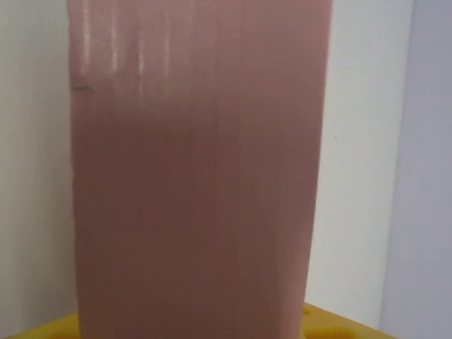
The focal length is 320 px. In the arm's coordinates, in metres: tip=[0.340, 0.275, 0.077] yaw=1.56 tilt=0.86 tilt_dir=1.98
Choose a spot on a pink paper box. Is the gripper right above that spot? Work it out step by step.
Pink paper box: pixel (193, 187)
Going straight down, the gripper lands at: (100, 266)
Error right in the image ≈ -0.025 m, after correcting for the viewing angle (in raw pixels, the point is right of the landing spot)
Error up in the image ≈ 0.043 m
Image right, in the arm's axes = (cos(yaw), sin(yaw)) = (cos(1.56), sin(1.56)) = (0.011, 1.000)
Image up, in the arm's axes = (-sin(yaw), cos(yaw)) = (-1.000, 0.011)
Move = error right × image right + error up × image up = -0.025 × (0.011, 1.000) + 0.043 × (-1.000, 0.011) = (-0.043, -0.025) m
Target = tip + move = (0.340, 0.275) + (-0.043, -0.025) = (0.297, 0.250) m
Length of the move = √((-0.043)² + (-0.025)²) = 0.050 m
Lined up (within 0.02 m)? 0.050 ≥ 0.02, so no
